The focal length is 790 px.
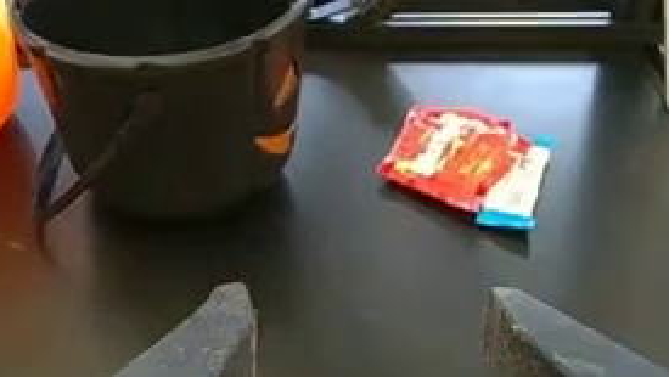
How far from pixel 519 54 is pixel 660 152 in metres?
0.144

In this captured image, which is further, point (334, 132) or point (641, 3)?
point (641, 3)

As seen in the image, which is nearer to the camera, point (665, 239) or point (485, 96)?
point (665, 239)

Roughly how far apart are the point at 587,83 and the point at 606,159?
9.2 cm

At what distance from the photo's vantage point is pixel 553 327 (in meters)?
0.091

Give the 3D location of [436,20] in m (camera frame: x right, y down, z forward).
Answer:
(0.083, -0.139, 0.659)

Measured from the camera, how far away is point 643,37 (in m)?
0.648

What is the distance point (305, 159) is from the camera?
546 mm

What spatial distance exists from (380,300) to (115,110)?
18.1cm

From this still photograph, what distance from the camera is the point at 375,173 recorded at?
1.756ft

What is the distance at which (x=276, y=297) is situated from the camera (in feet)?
1.480

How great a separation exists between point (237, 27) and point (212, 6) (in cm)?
2.3

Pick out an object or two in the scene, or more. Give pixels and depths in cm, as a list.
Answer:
- lone candy (465, 164): 52.5 cm

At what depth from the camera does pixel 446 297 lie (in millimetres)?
453

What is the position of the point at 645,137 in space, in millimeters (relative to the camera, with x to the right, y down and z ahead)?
(216, -36, 568)

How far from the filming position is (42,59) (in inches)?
15.92

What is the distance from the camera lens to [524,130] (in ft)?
1.883

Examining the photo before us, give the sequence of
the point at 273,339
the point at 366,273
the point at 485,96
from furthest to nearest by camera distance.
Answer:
the point at 485,96
the point at 366,273
the point at 273,339
